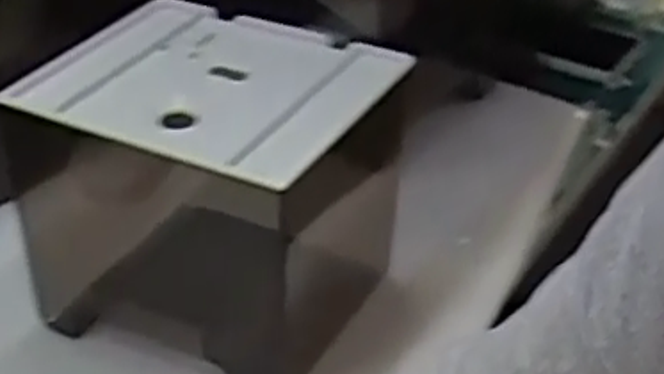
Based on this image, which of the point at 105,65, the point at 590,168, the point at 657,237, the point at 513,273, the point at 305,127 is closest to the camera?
the point at 657,237

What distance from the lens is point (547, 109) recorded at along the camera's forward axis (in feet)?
2.68

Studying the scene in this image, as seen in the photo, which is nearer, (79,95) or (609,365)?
(609,365)

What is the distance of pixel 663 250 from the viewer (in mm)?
304

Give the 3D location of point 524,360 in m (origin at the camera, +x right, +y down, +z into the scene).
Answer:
(0.062, 0.056, 0.341)

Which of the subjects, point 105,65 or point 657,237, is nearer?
point 657,237

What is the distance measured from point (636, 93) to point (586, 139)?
0.11 m

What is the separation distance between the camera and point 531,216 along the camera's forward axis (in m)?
0.69

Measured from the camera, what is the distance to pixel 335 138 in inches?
18.62

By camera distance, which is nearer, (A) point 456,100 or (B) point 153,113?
(B) point 153,113

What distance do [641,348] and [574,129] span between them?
20.28 inches

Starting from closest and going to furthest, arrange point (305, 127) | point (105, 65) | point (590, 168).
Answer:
point (305, 127), point (105, 65), point (590, 168)

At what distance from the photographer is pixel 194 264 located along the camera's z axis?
614mm

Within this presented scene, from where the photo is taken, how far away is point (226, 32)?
22.34 inches

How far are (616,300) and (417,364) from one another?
266 millimetres

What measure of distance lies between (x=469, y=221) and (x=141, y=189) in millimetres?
233

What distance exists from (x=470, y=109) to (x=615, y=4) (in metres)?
0.31

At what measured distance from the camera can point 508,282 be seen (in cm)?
63.3

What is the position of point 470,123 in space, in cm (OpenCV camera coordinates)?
(10.0, -4.6, 76.6)

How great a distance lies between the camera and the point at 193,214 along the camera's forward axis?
0.63 m

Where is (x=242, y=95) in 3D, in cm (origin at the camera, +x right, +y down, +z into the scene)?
(-4.3, -4.5, 51.0)

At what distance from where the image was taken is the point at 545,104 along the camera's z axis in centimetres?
82.2

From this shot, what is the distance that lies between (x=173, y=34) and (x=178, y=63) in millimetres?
30
